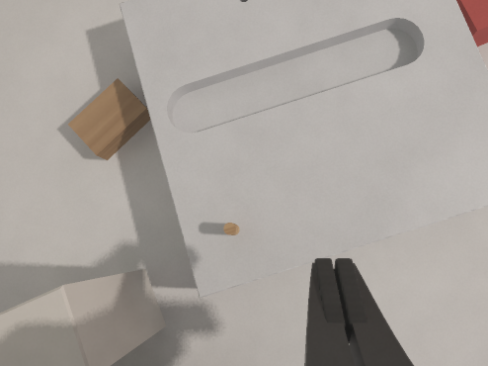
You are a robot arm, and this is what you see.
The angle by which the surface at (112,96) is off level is 0°.
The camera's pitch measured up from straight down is 8°.
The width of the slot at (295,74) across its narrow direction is 2.3cm.
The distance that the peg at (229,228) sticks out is 1.6cm.
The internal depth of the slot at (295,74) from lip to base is 1.1cm.
